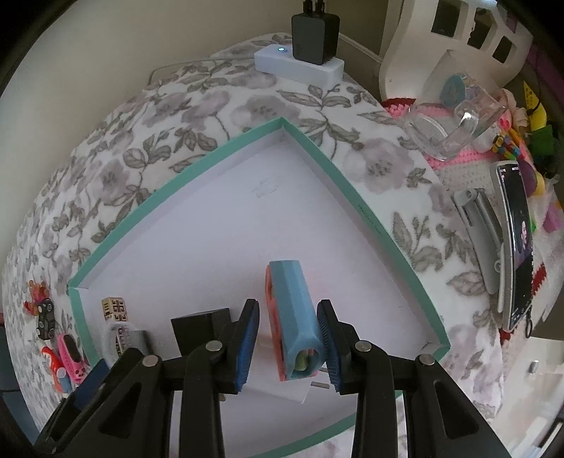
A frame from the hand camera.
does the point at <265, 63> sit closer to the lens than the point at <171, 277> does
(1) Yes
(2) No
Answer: (2) No
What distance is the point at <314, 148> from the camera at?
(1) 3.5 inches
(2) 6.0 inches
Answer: (2) 6.0 inches
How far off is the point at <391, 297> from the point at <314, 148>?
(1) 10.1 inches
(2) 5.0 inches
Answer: (2) 5.0 inches
